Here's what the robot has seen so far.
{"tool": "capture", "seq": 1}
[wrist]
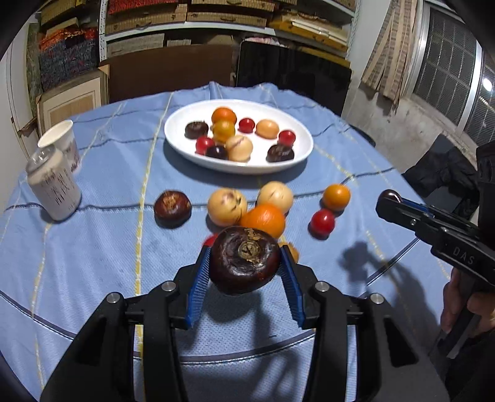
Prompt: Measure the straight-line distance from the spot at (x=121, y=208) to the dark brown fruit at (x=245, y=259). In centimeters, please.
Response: Approximately 18.1 cm

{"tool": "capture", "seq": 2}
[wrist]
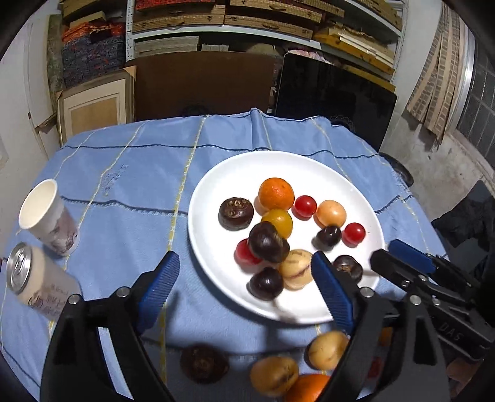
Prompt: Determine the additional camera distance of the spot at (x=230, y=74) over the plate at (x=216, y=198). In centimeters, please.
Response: Approximately 67.8 cm

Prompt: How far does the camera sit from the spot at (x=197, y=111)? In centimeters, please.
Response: Approximately 104.1 cm

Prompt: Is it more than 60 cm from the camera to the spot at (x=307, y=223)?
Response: No

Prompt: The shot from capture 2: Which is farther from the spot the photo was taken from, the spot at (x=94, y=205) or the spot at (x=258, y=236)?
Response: The spot at (x=94, y=205)

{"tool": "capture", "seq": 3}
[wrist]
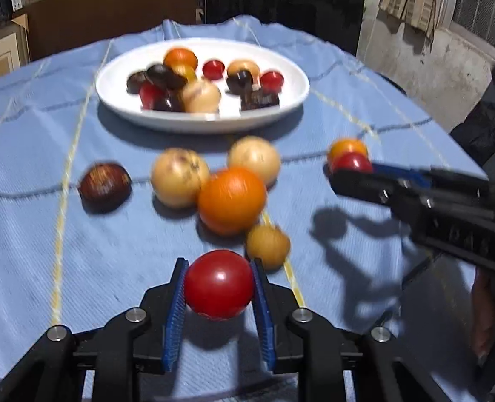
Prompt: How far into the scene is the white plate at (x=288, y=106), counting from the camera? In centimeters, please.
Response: Approximately 23.6 cm

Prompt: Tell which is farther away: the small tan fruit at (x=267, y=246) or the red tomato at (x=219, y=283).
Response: The small tan fruit

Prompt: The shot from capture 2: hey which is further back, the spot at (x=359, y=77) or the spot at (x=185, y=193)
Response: The spot at (x=359, y=77)

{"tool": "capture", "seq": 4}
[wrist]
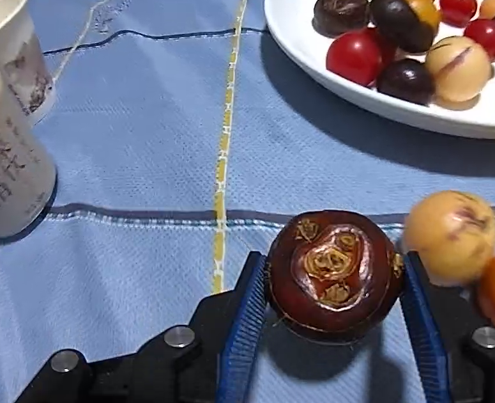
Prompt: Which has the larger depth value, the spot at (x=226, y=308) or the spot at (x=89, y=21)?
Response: The spot at (x=89, y=21)

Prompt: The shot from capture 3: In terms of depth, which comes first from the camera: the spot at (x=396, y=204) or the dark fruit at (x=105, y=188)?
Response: The spot at (x=396, y=204)

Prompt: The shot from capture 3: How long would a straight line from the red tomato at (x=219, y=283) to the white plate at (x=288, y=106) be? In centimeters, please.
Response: Approximately 19.0 cm

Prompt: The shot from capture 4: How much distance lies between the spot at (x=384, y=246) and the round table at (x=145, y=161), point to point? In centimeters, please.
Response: Approximately 15.2 cm

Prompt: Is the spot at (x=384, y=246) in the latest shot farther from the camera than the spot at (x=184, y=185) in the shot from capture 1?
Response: No

